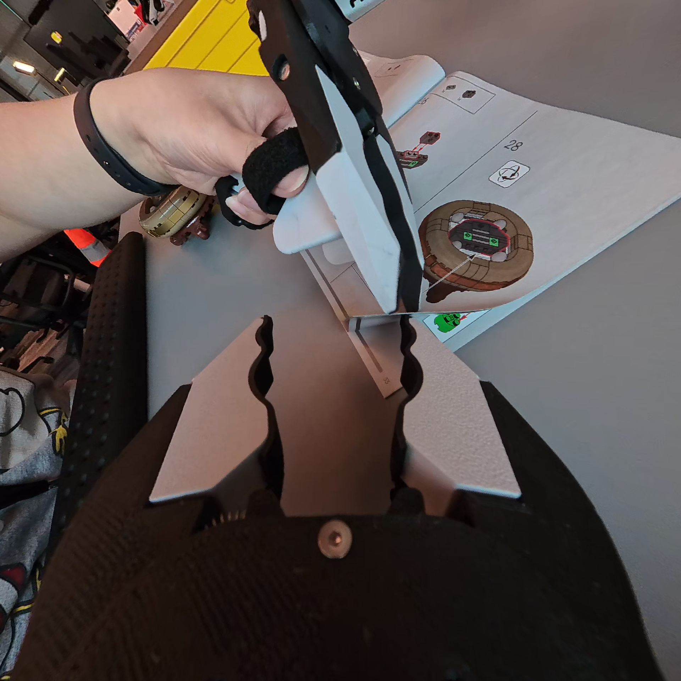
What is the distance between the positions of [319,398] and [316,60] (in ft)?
0.530

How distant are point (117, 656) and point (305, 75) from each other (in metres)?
0.158

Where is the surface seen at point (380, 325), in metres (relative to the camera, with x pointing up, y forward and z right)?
(0.009, 0.172, 0.024)

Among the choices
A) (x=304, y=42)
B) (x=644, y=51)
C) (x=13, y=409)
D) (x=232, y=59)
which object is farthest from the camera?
(x=232, y=59)

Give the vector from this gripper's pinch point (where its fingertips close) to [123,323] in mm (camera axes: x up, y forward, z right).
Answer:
(6, 168, -242)

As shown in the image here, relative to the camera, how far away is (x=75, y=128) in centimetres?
18.6

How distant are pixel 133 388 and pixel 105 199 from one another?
16.3 cm

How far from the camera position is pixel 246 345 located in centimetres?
10.9

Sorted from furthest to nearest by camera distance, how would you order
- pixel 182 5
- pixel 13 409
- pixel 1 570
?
1. pixel 182 5
2. pixel 13 409
3. pixel 1 570

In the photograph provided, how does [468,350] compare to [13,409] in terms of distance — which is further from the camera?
[13,409]

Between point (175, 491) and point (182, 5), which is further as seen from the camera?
point (182, 5)

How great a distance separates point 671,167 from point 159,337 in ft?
1.290

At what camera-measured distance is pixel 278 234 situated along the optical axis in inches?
5.88

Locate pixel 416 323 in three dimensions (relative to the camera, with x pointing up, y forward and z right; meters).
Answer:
(0.007, 0.122, 0.032)

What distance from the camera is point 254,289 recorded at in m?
0.254

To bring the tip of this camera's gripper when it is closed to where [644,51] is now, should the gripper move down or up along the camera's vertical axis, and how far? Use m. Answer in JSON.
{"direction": "up", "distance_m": 0.141}

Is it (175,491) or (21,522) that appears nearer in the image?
(175,491)

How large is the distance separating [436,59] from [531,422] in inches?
12.03

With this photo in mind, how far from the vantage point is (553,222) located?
0.143 m

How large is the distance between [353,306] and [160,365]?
0.714ft

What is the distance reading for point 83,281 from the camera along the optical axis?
7.500 feet

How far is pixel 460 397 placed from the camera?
8.5 centimetres

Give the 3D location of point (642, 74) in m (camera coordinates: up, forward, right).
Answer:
(0.138, 0.148, 0.157)

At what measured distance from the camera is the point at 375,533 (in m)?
0.051

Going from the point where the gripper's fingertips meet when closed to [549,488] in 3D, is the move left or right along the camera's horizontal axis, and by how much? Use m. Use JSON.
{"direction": "right", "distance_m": 0.047}

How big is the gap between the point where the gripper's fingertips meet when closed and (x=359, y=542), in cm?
11.4

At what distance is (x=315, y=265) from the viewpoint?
22.1 centimetres
